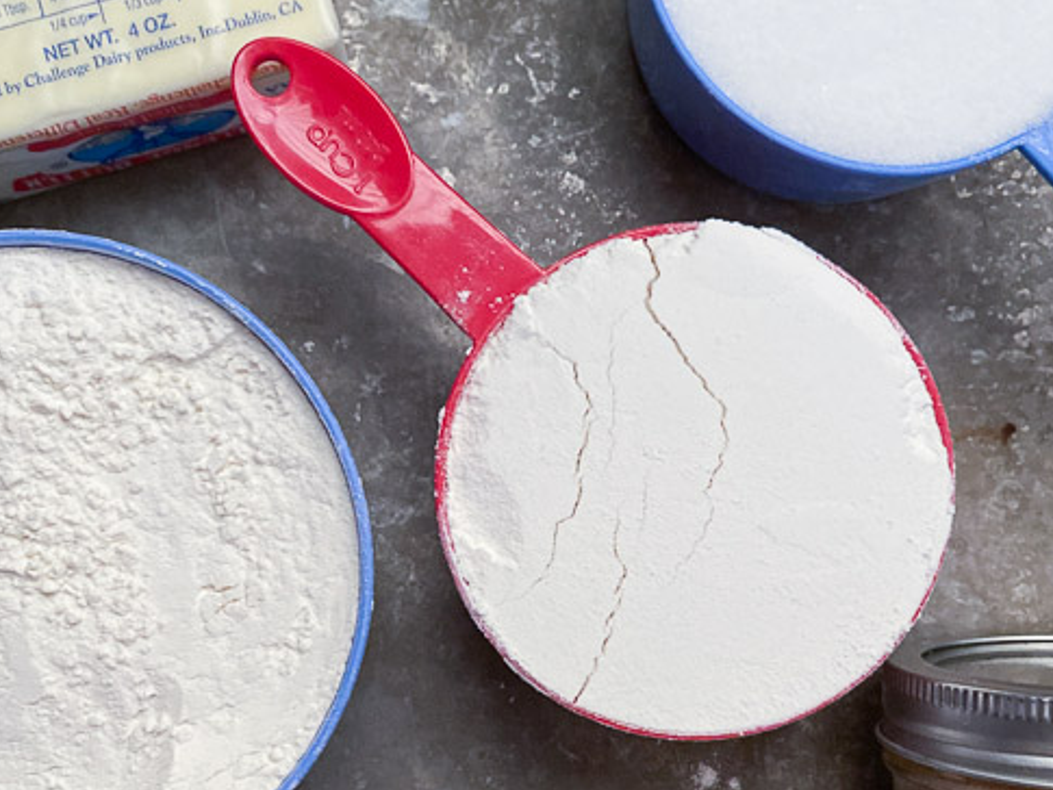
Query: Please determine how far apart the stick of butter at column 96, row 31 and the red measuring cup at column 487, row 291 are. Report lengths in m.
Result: ~0.083m.
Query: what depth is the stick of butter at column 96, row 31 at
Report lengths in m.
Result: ~0.284m.
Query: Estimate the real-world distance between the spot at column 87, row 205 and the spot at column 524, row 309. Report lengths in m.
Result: ~0.099m.
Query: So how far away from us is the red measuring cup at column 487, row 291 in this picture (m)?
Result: ~0.285m.
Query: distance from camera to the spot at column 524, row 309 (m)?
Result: ~0.279m.
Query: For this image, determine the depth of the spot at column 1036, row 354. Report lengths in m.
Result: ~0.324m.
